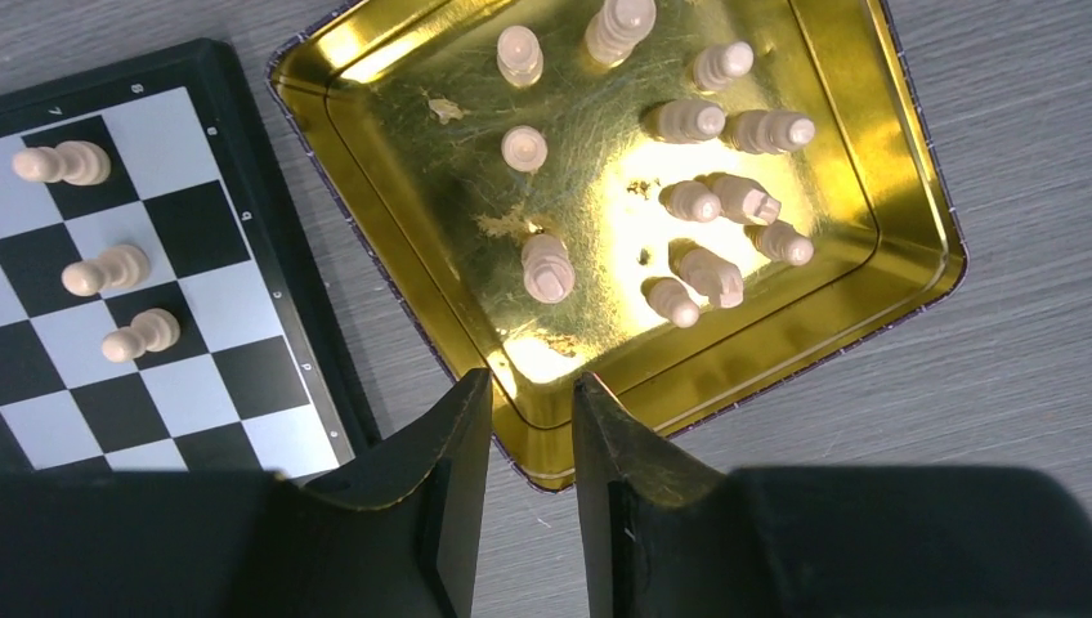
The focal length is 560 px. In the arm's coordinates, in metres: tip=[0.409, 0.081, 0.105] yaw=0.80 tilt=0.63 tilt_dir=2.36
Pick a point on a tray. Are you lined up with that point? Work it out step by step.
Tray: at (837, 309)
Where the gripper would land if lowered vertically: (530, 308)
Error right in the picture ≈ 0.119 m
Error up in the picture ≈ 0.004 m
Picture right, in the arm's axes = (cos(yaw), sin(yaw)) = (cos(0.80), sin(0.80)) = (0.697, 0.717)
Picture up, in the arm's axes = (-sin(yaw), cos(yaw)) = (-0.717, 0.697)
Move = error right * picture right + error up * picture up = 0.119 * (0.697, 0.717) + 0.004 * (-0.717, 0.697) = (0.080, 0.088) m
New position = tip + move = (0.409, 0.081) + (0.080, 0.088) = (0.489, 0.169) m
Length of the move = sqrt(0.080^2 + 0.088^2) = 0.119 m
Lined up (within 0.02 m)? 0.119 >= 0.02, so no
